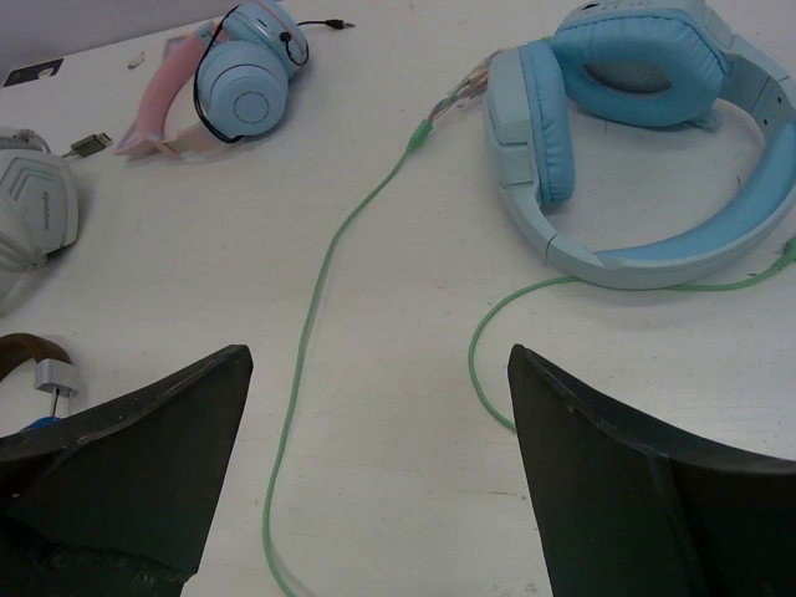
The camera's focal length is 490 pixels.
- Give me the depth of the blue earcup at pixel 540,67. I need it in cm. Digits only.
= 30.7
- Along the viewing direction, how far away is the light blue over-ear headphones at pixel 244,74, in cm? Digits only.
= 43.7
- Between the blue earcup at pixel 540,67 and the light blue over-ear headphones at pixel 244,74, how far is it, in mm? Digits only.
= 271
